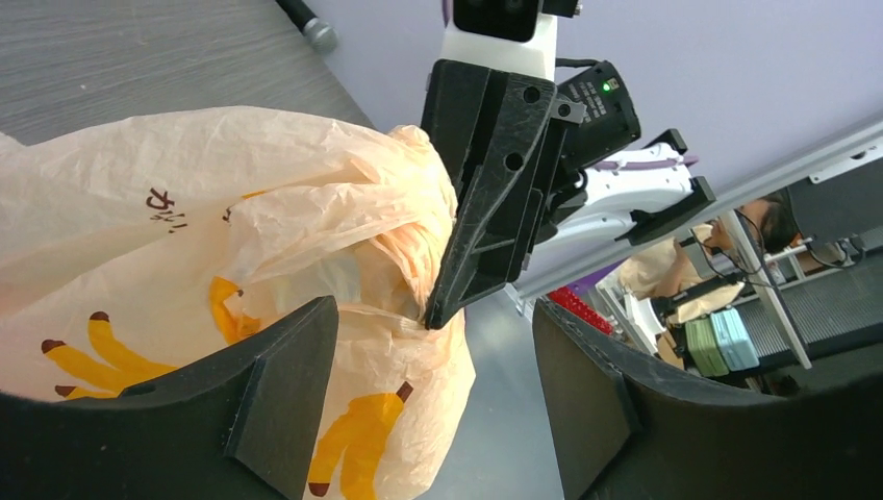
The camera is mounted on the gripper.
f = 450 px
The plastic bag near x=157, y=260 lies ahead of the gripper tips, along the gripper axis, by 19 mm.
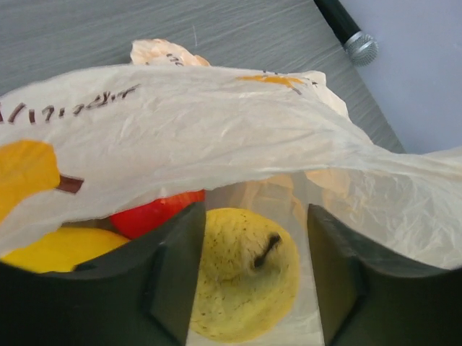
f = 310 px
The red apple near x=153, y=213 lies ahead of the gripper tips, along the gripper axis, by 41 mm.
